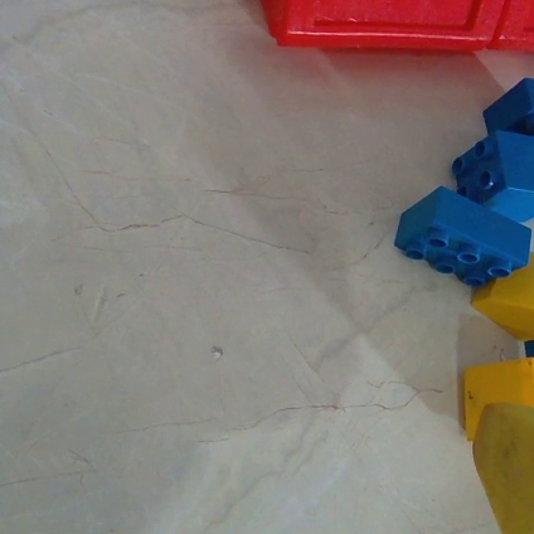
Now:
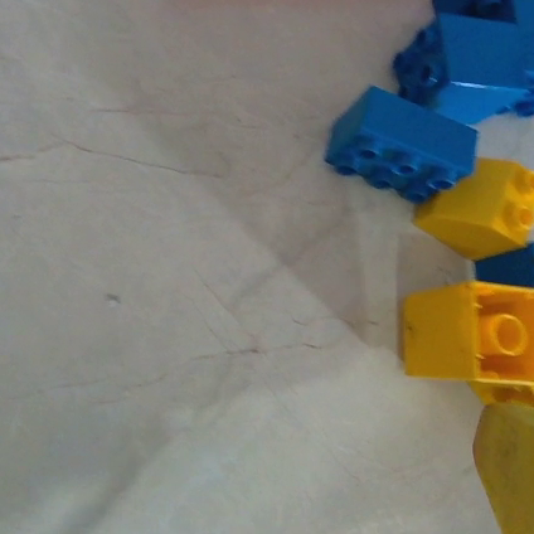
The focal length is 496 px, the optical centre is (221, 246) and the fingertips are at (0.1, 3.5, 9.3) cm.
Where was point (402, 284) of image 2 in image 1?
[462, 358]
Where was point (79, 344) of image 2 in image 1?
[189, 388]
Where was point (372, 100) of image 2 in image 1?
[441, 197]
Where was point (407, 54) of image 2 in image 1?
[466, 160]
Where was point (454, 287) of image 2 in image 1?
[513, 362]
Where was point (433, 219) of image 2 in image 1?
[490, 302]
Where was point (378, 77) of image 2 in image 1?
[440, 177]
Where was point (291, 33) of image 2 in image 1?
[367, 137]
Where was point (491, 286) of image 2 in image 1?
out of view
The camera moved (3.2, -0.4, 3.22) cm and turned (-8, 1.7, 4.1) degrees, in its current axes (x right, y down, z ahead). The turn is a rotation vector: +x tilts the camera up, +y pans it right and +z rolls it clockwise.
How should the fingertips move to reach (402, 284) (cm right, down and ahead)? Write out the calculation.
Same point in image 1: (462, 358)
Lens distortion: small
Corrected for the turn = (462, 358) rotated by (8, -1.7, -4.1) degrees = (444, 270)
Disparity in x = 444 - 402 = 42 px
Pixels from centre = 444 - 221 = 223 px
Depth = (focal length * move right - pixels from centre * move ahead) / disparity = (496 * 3.2 - 223 * 3.22) / 42 = (1587.2 - 718.06) / 42 = 869.14 / 42 = 20.7 cm
Right of the camera = (x - centre x) * depth / focal length = (402 - 221) * 20.7 / 496 = 7.6 cm
Down from the camera = (y - centre y) * depth / focal length = (284 - 246) * 20.7 / 496 = 1.6 cm
From the fingertips = (right, down, depth) - fingertips = (7.6, 1.6, 20.7) - (0.1, 3.5, 9.3) = (7.5, -1.9, 11.4) cm
Would the fingertips close on that exact spot? no
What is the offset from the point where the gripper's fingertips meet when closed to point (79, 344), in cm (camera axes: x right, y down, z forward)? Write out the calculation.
Same point in image 1: (189, 388)
Lens distortion: small
Corrected for the turn = (189, 388) rotated by (8, -1.7, -4.1) degrees = (183, 318)
Disparity in x = 183 - 79 = 104 px
Pixels from centre = 183 - 221 = -38 px
Depth = (focal length * move right - pixels from centre * move ahead) / disparity = (496 * 3.2 - (-38) * 3.22) / 104 = (1587.2 - (-122.36)) / 104 = 1709.56 / 104 = 16.4 cm
Right of the camera = (x - centre x) * depth / focal length = (79 - 221) * 16.4 / 496 = -4.7 cm
Down from the camera = (y - centre y) * depth / focal length = (344 - 246) * 16.4 / 496 = 3.2 cm
From the fingertips = (right, down, depth) - fingertips = (-4.7, 3.2, 16.4) - (0.1, 3.5, 9.3) = (-4.8, -0.3, 7.1) cm
Would the fingertips close on that exact spot? no
